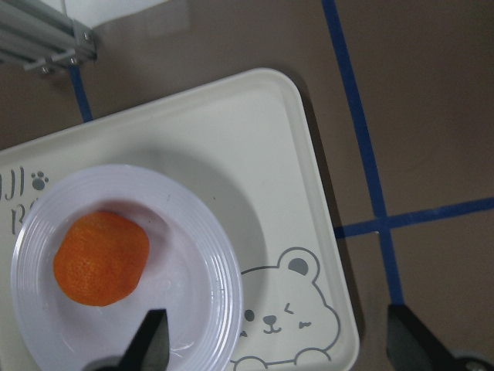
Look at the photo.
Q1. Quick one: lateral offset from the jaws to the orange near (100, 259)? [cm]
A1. Left: 12.3 cm.

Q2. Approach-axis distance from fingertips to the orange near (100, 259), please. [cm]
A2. 10.6 cm.

